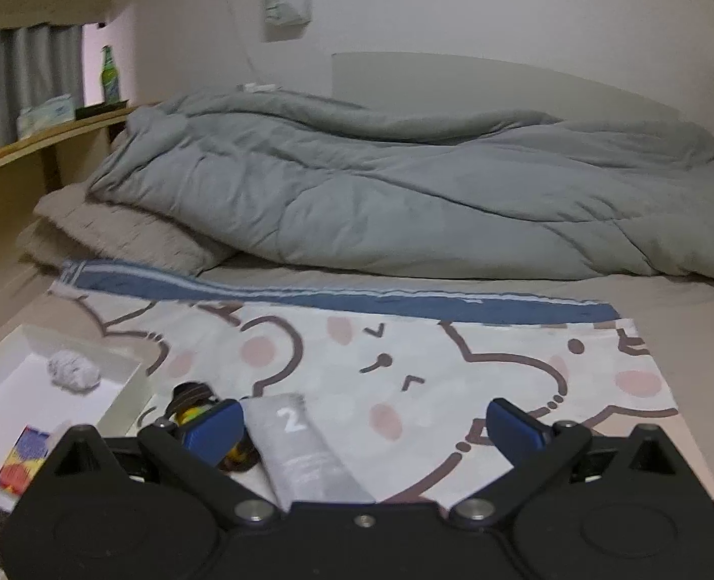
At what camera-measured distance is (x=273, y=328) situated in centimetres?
45.3

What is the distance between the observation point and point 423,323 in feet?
1.473

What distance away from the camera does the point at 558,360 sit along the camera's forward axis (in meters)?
0.400

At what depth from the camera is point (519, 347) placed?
0.419m

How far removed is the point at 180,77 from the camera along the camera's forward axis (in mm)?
1018

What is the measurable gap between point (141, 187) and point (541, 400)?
26.92 inches

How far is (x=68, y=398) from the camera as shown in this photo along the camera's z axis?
1.167 ft

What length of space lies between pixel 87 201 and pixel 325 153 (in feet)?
1.593

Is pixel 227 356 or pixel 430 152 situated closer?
pixel 227 356

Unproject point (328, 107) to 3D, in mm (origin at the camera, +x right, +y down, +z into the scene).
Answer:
(-70, -430, 816)

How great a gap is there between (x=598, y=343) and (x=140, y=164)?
0.767 metres

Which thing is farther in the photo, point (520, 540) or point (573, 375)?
point (573, 375)

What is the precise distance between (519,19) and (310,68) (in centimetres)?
63.6

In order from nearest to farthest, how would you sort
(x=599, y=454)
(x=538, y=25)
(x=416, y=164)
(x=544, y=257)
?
(x=599, y=454) < (x=544, y=257) < (x=416, y=164) < (x=538, y=25)

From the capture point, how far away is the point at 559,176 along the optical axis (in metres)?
0.613

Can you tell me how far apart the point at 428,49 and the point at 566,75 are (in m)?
0.415

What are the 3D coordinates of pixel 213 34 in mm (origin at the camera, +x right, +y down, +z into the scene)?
(-459, -821, 940)

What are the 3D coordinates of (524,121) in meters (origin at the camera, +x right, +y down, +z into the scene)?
(0.428, -0.445, 0.842)

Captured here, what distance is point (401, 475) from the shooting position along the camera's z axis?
29.7 cm

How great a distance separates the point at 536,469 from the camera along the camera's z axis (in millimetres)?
63

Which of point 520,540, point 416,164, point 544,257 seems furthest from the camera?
point 416,164

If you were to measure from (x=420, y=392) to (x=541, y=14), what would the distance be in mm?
1104

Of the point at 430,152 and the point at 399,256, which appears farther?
the point at 430,152
